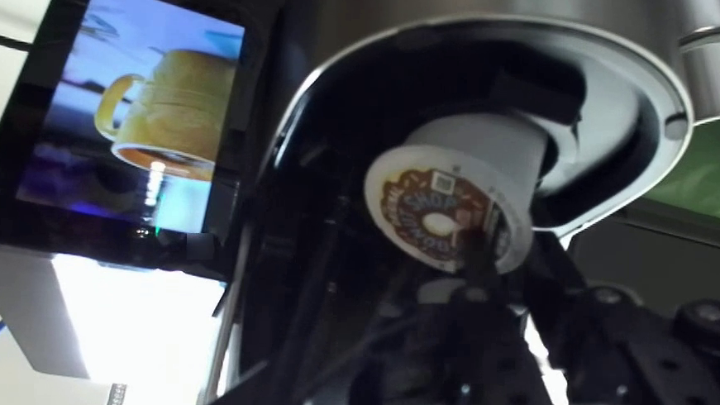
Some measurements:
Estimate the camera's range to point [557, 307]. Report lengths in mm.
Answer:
135mm
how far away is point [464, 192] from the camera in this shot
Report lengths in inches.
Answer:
6.4in
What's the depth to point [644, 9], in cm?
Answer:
14.9cm
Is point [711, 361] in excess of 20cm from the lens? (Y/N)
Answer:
N
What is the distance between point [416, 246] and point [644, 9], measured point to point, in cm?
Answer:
9.0cm
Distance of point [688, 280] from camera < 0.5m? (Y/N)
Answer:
Y
